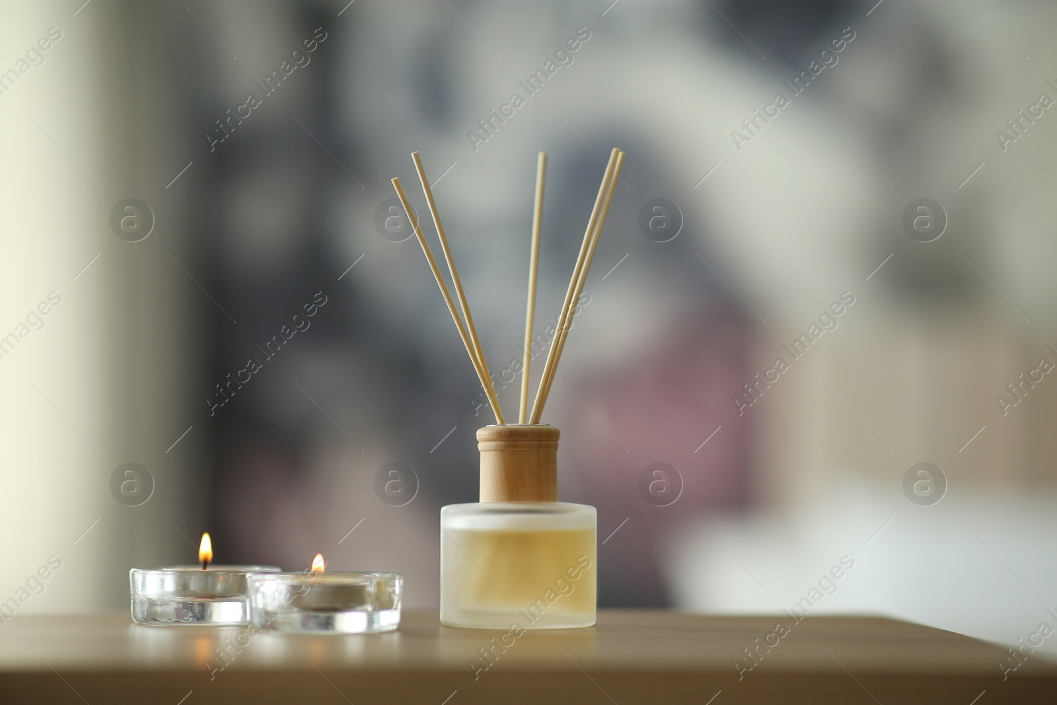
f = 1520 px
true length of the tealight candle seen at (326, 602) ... 2.1 inches.
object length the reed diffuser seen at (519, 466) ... 7.2 inches.
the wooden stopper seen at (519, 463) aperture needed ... 1.4 inches.
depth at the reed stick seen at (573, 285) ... 24.4 inches.
